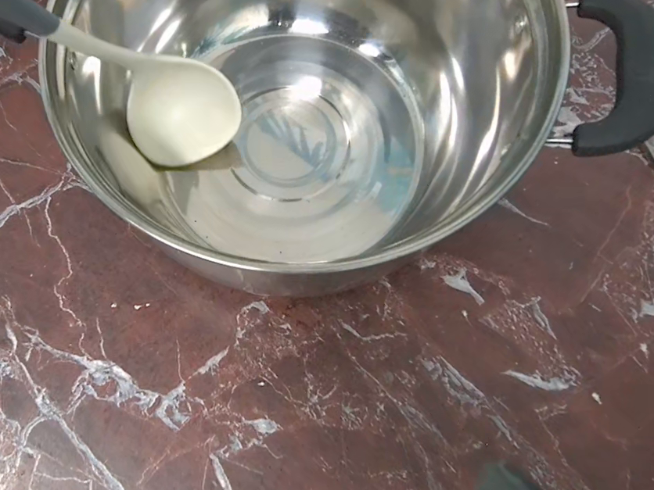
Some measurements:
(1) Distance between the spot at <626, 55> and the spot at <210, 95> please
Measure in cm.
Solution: 21.9cm.
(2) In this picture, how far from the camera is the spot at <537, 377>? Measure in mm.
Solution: 332mm.
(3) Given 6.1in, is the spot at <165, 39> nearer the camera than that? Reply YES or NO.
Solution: NO.
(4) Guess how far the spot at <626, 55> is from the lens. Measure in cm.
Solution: 25.7cm.
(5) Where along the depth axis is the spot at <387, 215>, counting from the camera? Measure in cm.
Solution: 35.2cm.
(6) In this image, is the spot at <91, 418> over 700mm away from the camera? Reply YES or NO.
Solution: NO.
